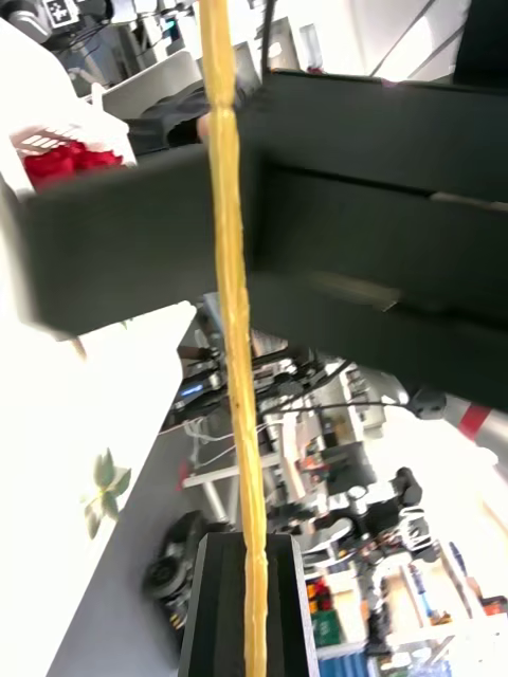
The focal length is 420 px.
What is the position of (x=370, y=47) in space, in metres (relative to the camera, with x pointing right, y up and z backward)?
(1.367, 3.352, -4.704)

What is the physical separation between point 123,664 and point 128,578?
30.8cm

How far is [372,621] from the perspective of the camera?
6.270 ft

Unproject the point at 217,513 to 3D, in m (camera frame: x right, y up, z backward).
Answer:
(-0.233, -1.197, -2.828)

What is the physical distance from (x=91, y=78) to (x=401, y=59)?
3.010 meters

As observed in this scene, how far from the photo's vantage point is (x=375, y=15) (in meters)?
4.355

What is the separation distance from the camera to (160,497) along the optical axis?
2.343 m

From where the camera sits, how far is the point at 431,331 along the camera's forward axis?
9.4 cm

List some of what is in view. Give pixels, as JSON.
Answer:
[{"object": "yellow stem", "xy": [236, 317]}]

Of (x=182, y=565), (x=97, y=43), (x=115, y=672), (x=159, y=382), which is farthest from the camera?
(x=97, y=43)

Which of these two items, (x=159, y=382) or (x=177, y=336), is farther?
(x=159, y=382)

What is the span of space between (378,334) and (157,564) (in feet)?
7.382

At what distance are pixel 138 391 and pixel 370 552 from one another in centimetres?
189.7

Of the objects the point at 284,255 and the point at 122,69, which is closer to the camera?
the point at 284,255

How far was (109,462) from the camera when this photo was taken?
0.581 m

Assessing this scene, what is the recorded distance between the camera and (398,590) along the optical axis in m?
4.476

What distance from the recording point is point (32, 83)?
0.679 metres

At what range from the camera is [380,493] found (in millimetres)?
2038
